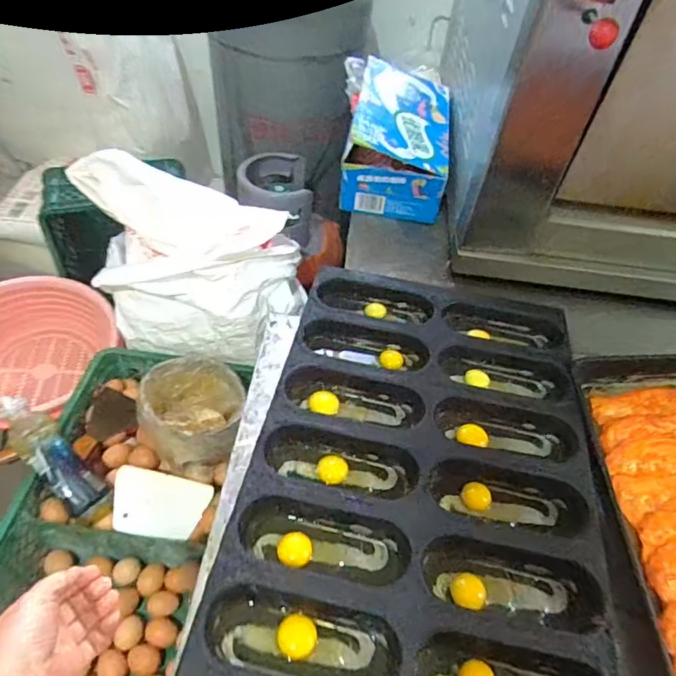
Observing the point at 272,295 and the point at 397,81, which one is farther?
the point at 397,81

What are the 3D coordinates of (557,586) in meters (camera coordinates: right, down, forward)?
(0.237, 0.269, 0.550)

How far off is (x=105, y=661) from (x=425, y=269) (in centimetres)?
82.5

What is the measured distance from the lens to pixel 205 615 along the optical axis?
47.9 centimetres

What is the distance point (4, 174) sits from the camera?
6.505 ft

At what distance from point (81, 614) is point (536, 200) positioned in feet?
2.643

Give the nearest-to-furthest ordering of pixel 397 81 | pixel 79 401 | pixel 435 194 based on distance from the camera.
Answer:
pixel 79 401 < pixel 435 194 < pixel 397 81

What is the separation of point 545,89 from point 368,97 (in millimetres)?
436

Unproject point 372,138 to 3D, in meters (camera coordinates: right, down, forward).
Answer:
(0.065, -0.379, 0.965)

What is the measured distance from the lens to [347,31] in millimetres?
1162

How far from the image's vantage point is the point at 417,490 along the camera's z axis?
1.895 ft

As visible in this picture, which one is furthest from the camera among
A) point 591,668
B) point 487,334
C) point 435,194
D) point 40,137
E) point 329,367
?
point 40,137

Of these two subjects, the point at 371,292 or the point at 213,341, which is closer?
the point at 371,292

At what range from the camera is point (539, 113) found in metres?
0.720

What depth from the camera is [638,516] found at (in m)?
0.614

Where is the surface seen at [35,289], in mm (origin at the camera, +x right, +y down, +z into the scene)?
(-710, -113, 1191)

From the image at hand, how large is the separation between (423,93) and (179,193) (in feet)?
1.991

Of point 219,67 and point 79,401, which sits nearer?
point 79,401

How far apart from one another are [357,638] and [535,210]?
0.670 meters

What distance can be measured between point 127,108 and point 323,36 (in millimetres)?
646

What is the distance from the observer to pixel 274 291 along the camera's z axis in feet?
3.104

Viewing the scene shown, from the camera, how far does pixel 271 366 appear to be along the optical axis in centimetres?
74.6

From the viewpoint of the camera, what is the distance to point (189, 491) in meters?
0.854
